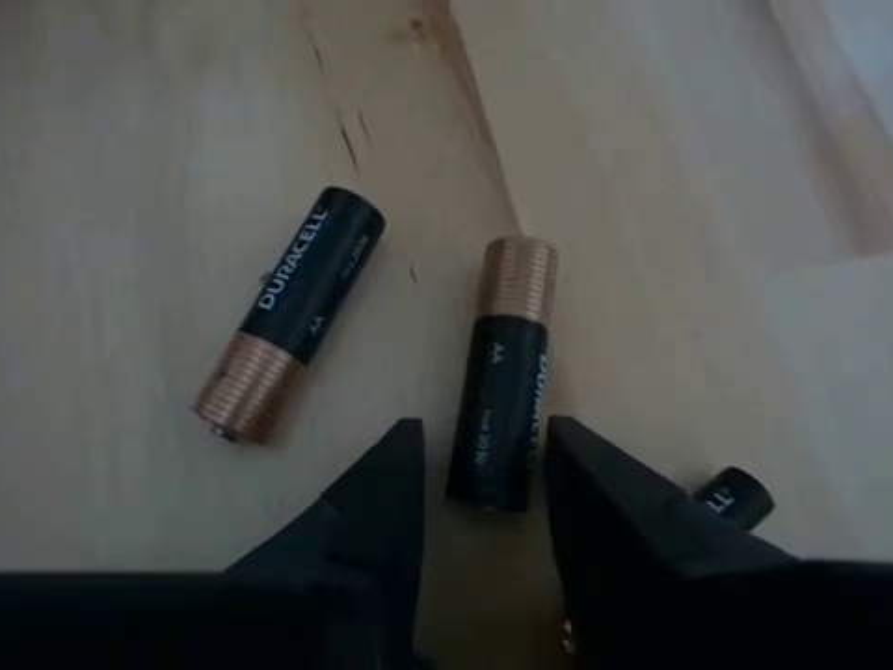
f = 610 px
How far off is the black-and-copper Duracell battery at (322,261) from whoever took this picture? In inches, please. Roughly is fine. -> About 4 inches
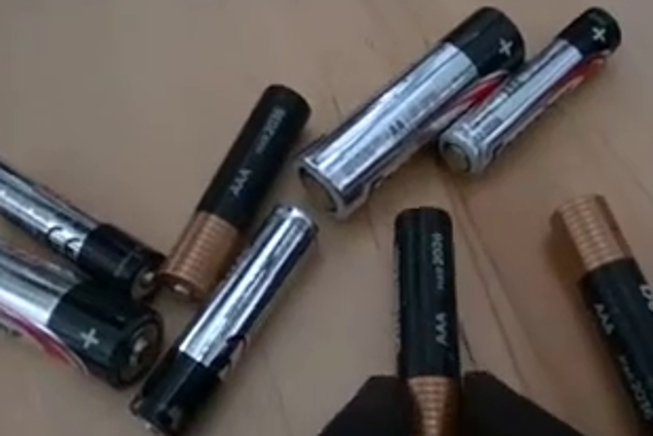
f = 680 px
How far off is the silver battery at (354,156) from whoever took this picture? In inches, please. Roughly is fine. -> About 5 inches
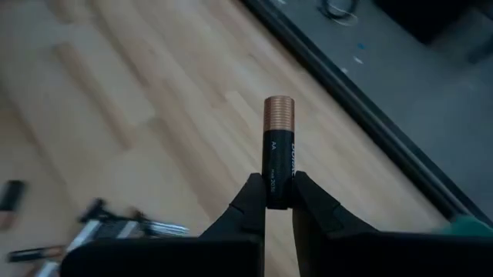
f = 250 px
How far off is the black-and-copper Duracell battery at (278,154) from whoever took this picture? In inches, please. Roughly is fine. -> About 4 inches
